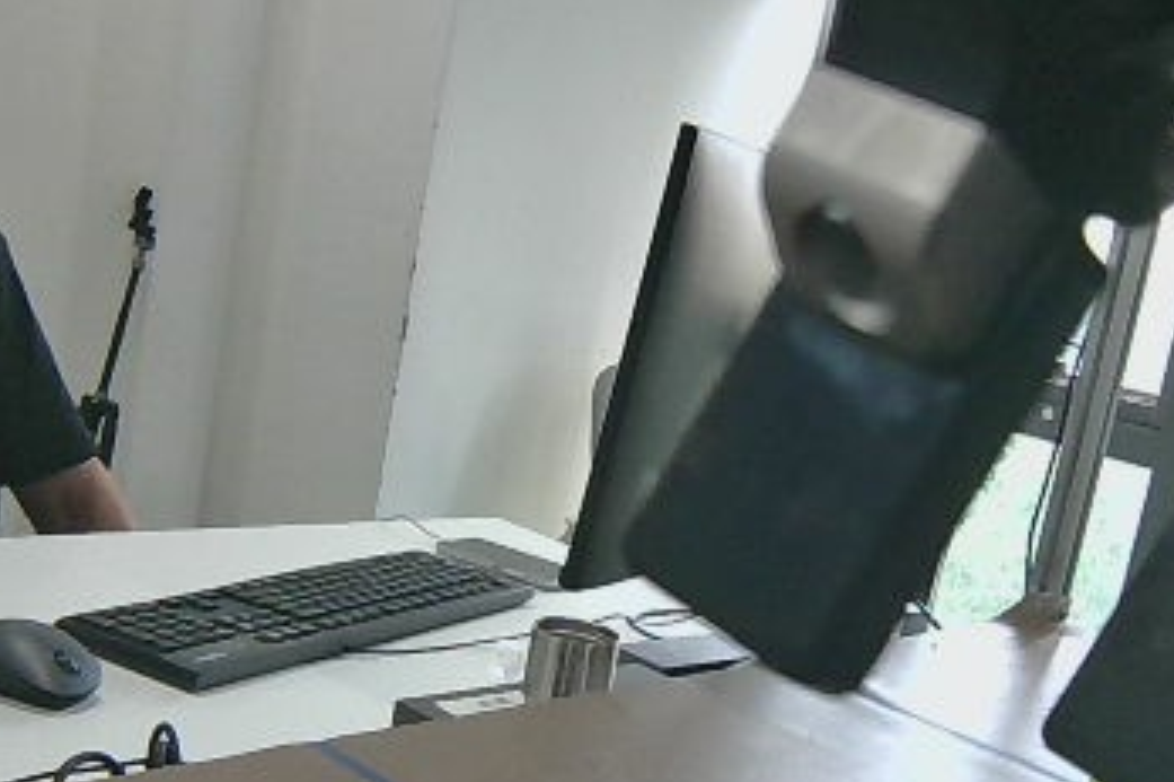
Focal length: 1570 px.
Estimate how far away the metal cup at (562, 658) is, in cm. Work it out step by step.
Actual size ≈ 5.6 cm
Endpoints: (526, 658), (614, 658)
Apparent size = 614 − 526 = 88 px
Distance from the camera = focal length × actual size ÷ apparent size = 1570 × 5.6 ÷ 88 = 99.9 cm
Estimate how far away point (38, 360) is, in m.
1.540
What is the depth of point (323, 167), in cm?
250.0
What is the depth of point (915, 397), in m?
0.169
